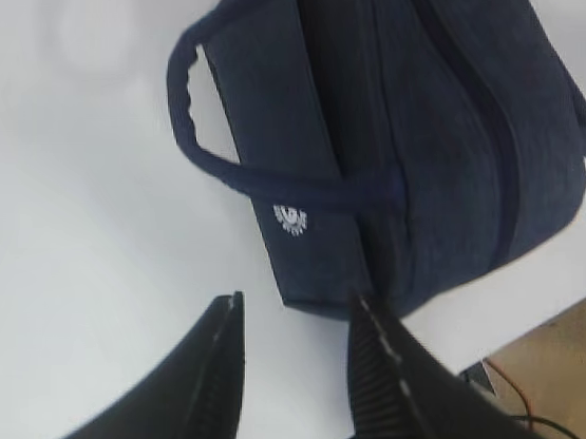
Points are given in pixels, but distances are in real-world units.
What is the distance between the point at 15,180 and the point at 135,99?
0.11m

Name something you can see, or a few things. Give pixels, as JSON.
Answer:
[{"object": "small white logo", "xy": [291, 218]}]

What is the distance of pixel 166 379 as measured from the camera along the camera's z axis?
0.08m

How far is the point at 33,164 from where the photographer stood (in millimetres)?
396

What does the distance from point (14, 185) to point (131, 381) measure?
173 millimetres

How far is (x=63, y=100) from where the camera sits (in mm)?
402

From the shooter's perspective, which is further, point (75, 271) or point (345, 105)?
point (75, 271)

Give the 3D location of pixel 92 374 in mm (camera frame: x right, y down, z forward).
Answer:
(-151, 116, 399)

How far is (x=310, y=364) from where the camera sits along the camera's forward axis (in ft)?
1.41

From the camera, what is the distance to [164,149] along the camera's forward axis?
41.4 centimetres

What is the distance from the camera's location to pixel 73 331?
15.65 inches

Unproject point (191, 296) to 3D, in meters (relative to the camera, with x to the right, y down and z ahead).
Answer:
(-0.080, 0.060, 0.414)

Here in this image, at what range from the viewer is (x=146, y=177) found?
0.41 metres

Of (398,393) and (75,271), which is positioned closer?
(398,393)

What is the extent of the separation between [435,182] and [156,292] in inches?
9.95

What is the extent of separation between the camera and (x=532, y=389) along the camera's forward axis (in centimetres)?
140.8

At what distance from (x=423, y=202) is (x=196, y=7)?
0.919ft

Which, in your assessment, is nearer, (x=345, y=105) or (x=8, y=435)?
(x=345, y=105)
